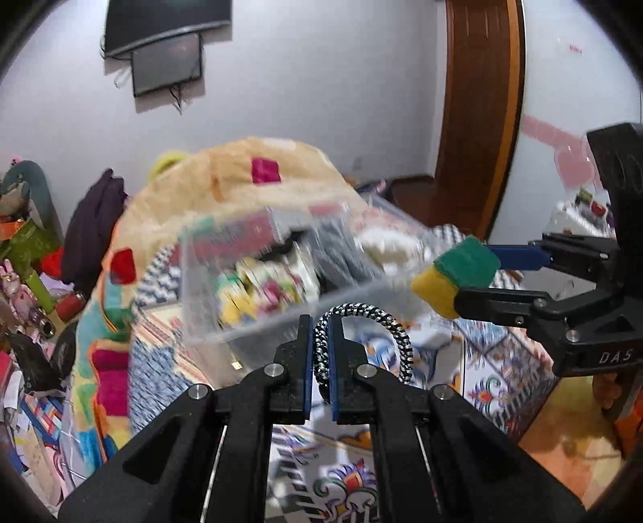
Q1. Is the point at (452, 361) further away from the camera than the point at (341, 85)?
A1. no

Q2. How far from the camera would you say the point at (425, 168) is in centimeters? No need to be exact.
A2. 216

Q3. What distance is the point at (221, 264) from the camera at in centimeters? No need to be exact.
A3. 31

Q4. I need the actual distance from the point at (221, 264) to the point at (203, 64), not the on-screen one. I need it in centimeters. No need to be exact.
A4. 135

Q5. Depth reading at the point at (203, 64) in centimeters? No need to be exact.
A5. 93

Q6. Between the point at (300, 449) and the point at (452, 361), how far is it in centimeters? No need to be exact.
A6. 16

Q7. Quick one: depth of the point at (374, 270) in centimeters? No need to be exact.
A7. 22

